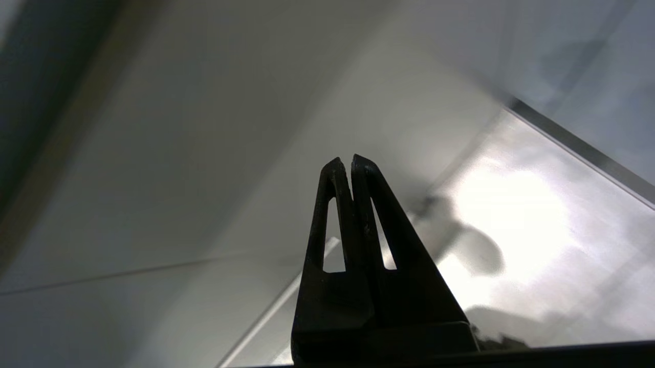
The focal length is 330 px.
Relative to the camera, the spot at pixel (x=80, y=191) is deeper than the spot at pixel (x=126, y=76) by 2 centimeters.
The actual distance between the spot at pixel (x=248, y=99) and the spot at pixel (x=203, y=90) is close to 3 centimeters.
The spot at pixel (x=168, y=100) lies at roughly 15 centimeters from the camera.
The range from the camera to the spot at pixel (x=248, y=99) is 18 centimeters.
